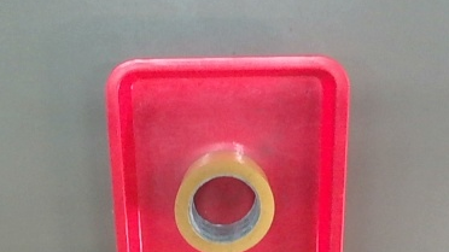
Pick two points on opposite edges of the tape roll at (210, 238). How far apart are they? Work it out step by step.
Physical size ≈ 10.8 cm
Opposite edges: (175, 203), (273, 203)
Size in the image = 273 − 175 = 98 px
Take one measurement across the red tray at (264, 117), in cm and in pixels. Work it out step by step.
Physical size ≈ 26.2 cm
Opposite edges: (114, 194), (343, 194)
Size in the image = 343 − 114 = 229 px
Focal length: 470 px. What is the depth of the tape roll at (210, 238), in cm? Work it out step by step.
Depth = focal length × physical size ÷ size in the image = 470 × 10.8 ÷ 98 = 51.8 cm
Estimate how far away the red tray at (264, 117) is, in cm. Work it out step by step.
Depth = focal length × physical size ÷ size in the image = 470 × 26.2 ÷ 229 = 53.8 cm
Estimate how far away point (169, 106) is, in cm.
54.1
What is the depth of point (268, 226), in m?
0.52
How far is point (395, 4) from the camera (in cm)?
51.1
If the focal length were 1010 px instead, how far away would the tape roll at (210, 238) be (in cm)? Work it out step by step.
Depth = focal length × physical size ÷ size in the image = 1010 × 10.8 ÷ 98 = 111.3 cm
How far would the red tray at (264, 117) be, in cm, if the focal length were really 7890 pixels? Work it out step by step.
Depth = focal length × physical size ÷ size in the image = 7890 × 26.2 ÷ 229 = 902.7 cm
